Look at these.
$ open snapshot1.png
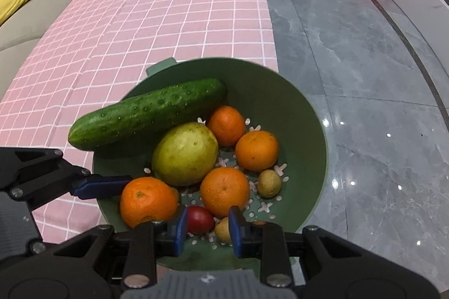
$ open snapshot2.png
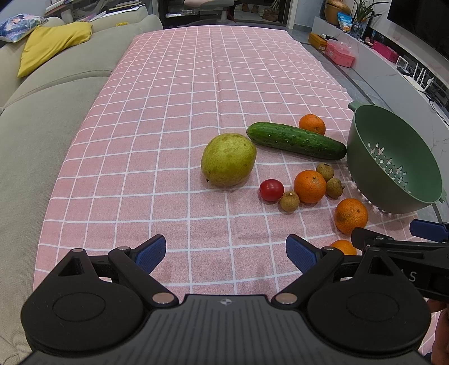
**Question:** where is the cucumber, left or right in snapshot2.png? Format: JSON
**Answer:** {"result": "right"}

